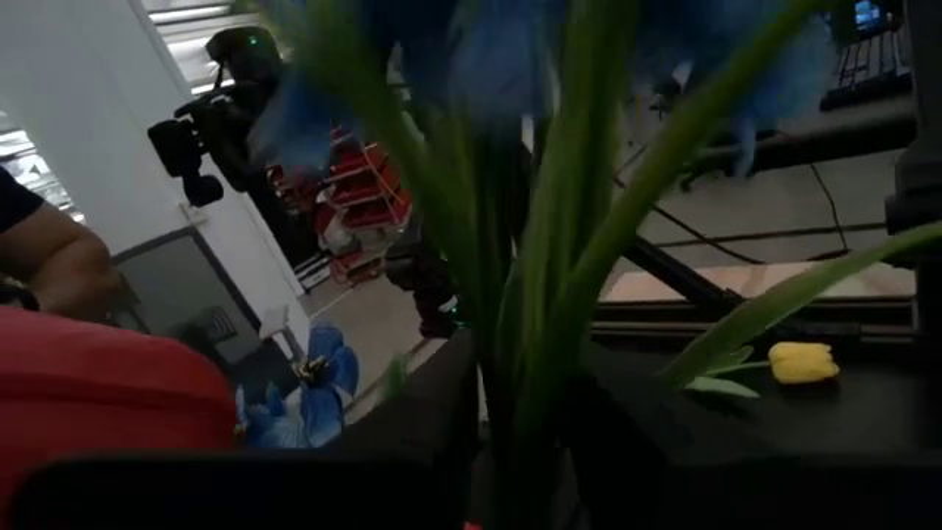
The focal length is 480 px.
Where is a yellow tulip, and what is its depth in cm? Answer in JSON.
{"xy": [802, 361], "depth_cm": 39.2}
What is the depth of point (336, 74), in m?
0.08
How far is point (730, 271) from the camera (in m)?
0.61
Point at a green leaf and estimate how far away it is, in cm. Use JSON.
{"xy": [708, 387], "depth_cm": 42.1}
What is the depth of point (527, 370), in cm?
8.7
